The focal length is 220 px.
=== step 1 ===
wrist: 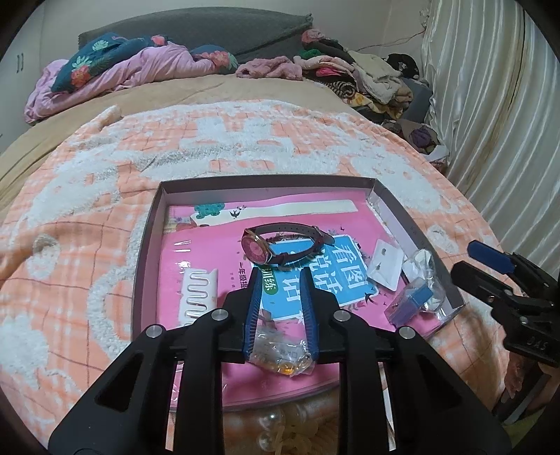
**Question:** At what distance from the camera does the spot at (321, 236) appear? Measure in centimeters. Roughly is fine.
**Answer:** 23 centimeters

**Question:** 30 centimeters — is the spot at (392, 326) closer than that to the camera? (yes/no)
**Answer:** Yes

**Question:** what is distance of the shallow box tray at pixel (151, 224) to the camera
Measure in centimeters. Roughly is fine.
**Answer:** 18 centimeters

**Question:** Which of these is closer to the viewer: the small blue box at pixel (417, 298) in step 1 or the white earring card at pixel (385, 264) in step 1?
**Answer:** The small blue box

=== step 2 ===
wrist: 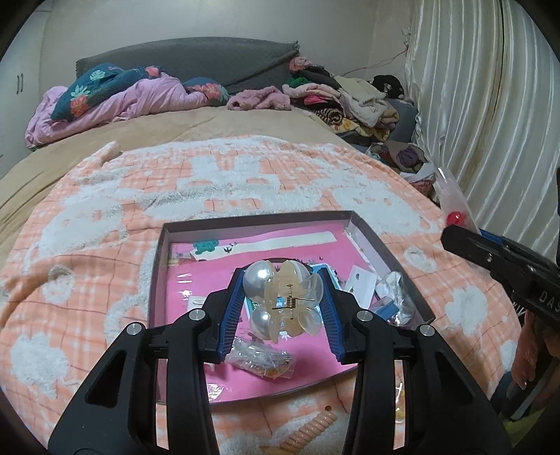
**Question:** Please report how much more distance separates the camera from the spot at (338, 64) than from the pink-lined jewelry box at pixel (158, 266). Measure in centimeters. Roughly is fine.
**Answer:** 150 centimeters

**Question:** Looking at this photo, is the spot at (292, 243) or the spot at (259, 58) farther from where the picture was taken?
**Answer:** The spot at (259, 58)

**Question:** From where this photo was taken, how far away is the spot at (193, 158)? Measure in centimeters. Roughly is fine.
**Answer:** 52 centimeters

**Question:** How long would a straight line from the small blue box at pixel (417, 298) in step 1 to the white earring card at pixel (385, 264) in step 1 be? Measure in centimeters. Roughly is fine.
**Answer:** 7 centimeters

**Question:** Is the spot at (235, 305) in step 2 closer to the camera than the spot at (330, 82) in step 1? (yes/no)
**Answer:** Yes

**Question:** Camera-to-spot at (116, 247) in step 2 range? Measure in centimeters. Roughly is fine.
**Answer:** 25 centimeters

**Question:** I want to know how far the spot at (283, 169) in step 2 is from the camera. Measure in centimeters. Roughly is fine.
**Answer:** 54 centimeters

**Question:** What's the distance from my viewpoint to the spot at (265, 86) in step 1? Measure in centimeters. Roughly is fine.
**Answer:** 88 centimeters

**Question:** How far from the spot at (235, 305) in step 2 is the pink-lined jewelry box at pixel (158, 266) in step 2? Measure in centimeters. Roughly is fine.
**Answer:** 18 centimeters

